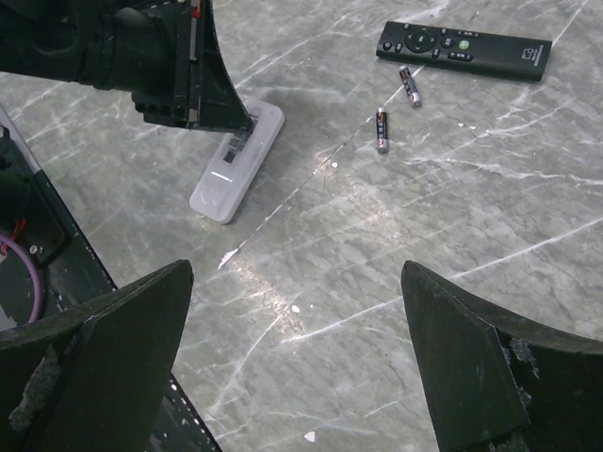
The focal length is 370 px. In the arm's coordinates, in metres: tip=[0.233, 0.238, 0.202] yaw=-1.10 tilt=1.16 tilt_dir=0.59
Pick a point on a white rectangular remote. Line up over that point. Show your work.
White rectangular remote: at (239, 155)
Going straight down, the gripper lands at: (364, 301)
Gap right in the picture ≈ -0.114 m
Gap up in the picture ≈ 0.142 m
Picture right, in the arm's axes = (cos(yaw), sin(yaw)) = (cos(-1.10), sin(-1.10)) = (0.454, -0.891)
Picture up, in the arm's axes = (-sin(yaw), cos(yaw)) = (0.891, 0.454)
Move = gap right × picture right + gap up × picture up = -0.114 × (0.454, -0.891) + 0.142 × (0.891, 0.454) = (0.075, 0.166) m
New position = tip + move = (0.233, 0.238) + (0.075, 0.166) = (0.308, 0.404) m
Distance to move = √(0.075² + 0.166²) = 0.182 m
Lined up before moving (within 0.02 m)? 0.182 ≥ 0.02, so no
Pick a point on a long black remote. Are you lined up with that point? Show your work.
Long black remote: at (484, 54)
Going straight down, the gripper lands at: (364, 301)
Gap right in the picture ≈ 0.121 m
Gap up in the picture ≈ 0.216 m
Picture right, in the arm's axes = (cos(yaw), sin(yaw)) = (cos(-1.10), sin(-1.10)) = (0.454, -0.891)
Picture up, in the arm's axes = (-sin(yaw), cos(yaw)) = (0.891, 0.454)
Move = gap right × picture right + gap up × picture up = 0.121 × (0.454, -0.891) + 0.216 × (0.891, 0.454) = (0.247, -0.010) m
New position = tip + move = (0.233, 0.238) + (0.247, -0.010) = (0.480, 0.228) m
Distance to move = √(0.247² + (-0.010)²) = 0.247 m
Lined up (within 0.02 m)? 0.247 ≥ 0.02, so no
